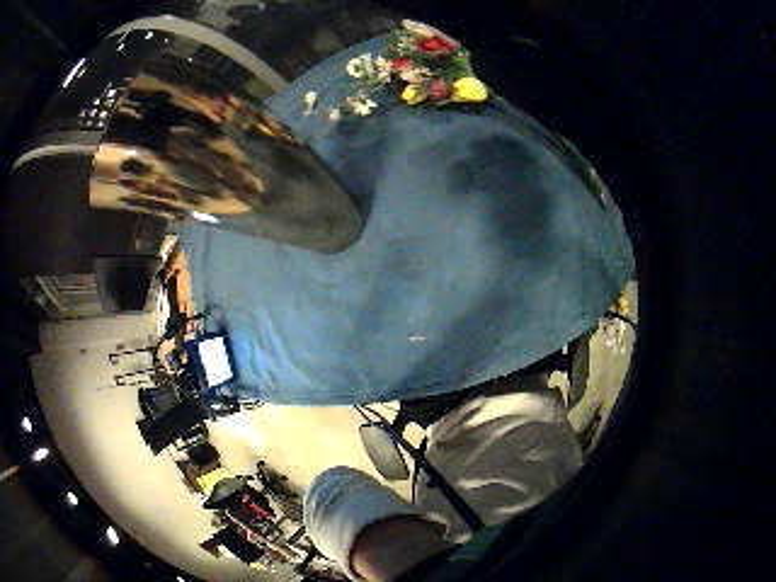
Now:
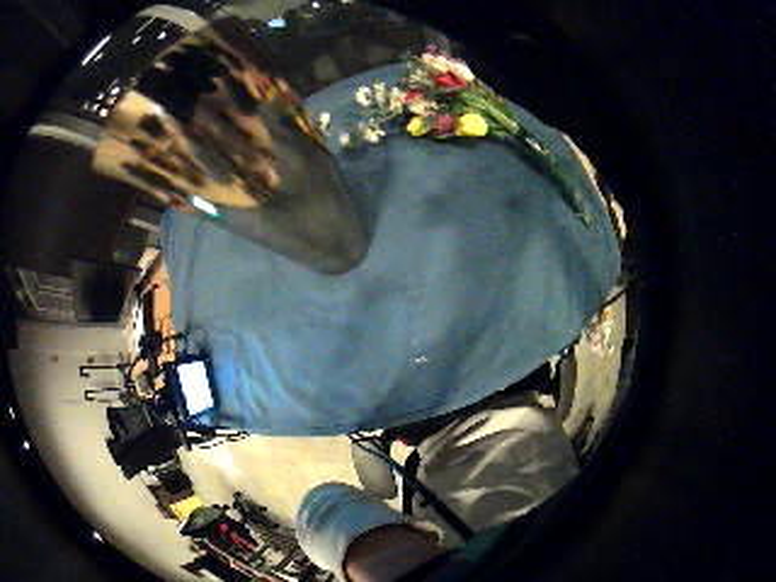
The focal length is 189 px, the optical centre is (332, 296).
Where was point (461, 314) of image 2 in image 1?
[461, 291]
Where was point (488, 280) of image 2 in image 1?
[491, 256]
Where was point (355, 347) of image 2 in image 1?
[354, 323]
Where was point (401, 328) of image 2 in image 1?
[398, 305]
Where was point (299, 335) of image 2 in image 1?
[304, 311]
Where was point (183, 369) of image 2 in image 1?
[205, 346]
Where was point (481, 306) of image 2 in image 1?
[482, 284]
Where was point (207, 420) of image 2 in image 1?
[227, 391]
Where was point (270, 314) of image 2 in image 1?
[278, 292]
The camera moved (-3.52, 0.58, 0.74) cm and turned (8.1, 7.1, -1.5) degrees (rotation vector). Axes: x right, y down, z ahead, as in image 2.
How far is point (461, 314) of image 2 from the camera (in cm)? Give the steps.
In image 1: (461, 291)
Lens distortion: too large to triangulate
Estimated depth ≈ 21.2 cm
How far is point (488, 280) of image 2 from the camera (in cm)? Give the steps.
In image 1: (491, 256)
Lens distortion: too large to triangulate
Estimated depth ≈ 20.0 cm
